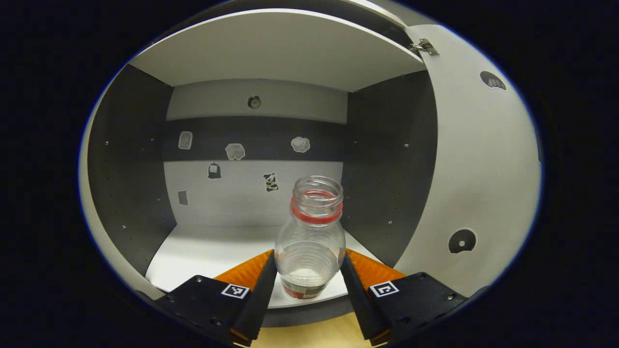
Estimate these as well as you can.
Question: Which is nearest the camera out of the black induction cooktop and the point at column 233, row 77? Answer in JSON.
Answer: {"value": null}

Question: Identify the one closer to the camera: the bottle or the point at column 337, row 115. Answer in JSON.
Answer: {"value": "bottle"}

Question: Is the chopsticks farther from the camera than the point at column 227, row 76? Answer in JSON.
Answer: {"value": null}

